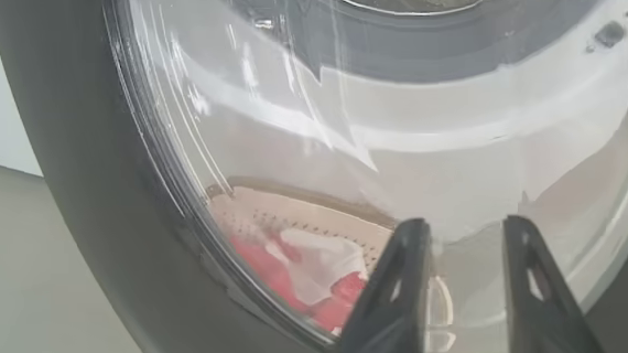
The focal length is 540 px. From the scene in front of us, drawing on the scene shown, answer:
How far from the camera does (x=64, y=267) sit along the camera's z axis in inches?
25.10

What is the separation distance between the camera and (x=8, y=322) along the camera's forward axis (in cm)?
59.3

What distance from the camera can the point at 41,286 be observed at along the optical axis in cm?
62.1

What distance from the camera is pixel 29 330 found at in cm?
59.8
